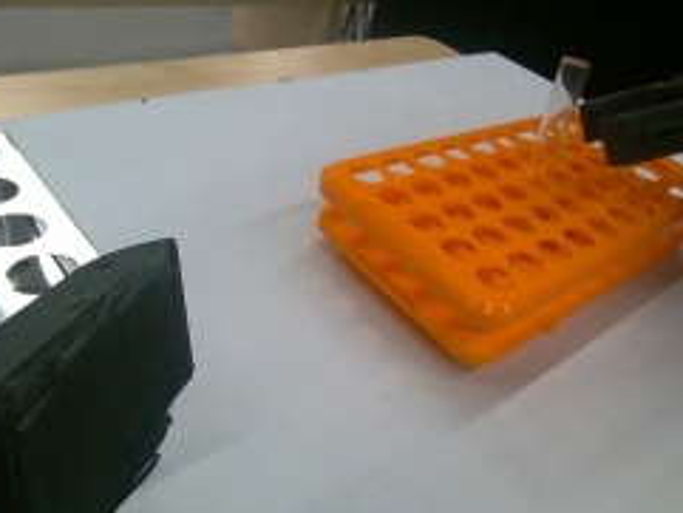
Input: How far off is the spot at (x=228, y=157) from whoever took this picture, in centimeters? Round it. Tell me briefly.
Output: The range from the camera to the spot at (x=228, y=157) is 40 cm.
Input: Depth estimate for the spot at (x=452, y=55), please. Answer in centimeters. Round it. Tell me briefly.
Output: From the viewpoint of this photo, the spot at (x=452, y=55) is 68 cm away.
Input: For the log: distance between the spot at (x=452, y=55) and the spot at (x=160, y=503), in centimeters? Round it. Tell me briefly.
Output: Going straight from the spot at (x=452, y=55) to the spot at (x=160, y=503) covers 59 cm.
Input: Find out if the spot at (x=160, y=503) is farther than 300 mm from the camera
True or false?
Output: False
